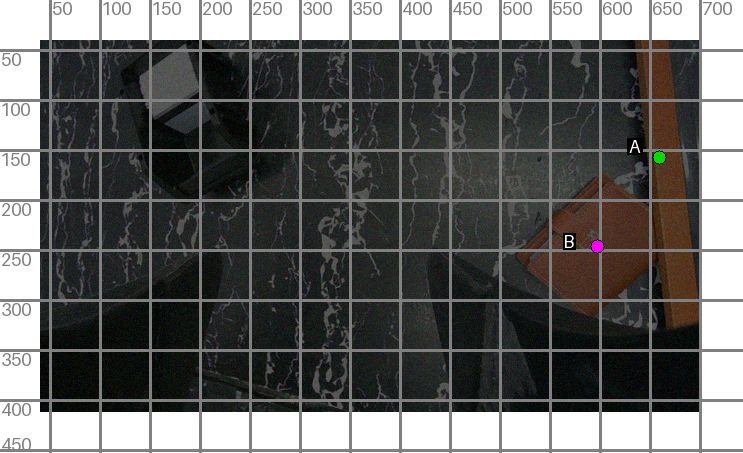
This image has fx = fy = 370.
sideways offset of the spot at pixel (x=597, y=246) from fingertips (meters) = right 0.23
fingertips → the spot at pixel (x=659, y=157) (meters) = 0.31
